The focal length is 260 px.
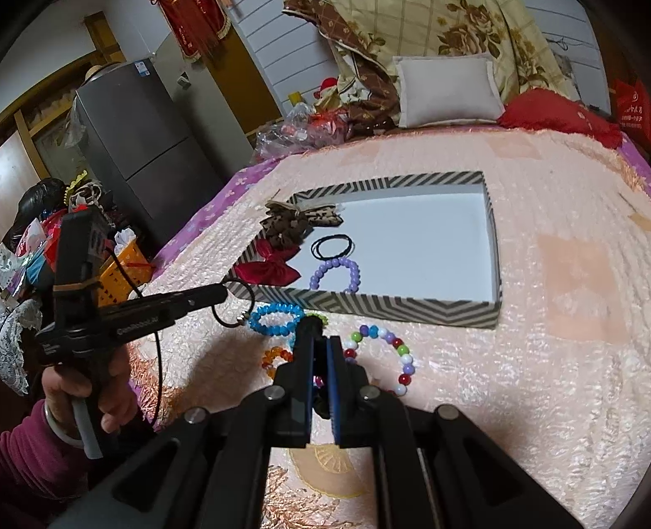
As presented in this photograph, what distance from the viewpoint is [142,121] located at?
39.62 inches

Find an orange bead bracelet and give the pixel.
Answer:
[272,356]

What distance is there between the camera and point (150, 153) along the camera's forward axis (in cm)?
108.6

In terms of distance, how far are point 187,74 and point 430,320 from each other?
6.800 ft

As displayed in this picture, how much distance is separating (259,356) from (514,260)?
0.963 ft

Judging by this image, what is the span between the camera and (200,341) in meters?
0.311

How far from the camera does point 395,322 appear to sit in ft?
0.743

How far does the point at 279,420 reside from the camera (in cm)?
6.7

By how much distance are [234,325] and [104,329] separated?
7.87 inches

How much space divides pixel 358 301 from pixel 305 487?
6.56 inches

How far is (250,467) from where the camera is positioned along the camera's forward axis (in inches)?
1.70

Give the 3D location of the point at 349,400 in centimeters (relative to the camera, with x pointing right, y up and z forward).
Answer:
(0.8, -4.5, 7.6)

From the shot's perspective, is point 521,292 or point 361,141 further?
point 361,141

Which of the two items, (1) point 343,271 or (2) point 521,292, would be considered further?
(1) point 343,271

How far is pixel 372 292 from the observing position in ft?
0.861

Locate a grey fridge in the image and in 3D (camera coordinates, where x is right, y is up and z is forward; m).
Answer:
[136,142], at (-1.037, 0.701, 1.000)

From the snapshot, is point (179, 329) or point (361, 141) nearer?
point (179, 329)

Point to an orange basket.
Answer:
(121, 265)

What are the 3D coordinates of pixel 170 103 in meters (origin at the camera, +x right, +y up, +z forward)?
(-0.948, 1.030, 1.133)

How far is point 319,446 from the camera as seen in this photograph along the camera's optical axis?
16.2 centimetres
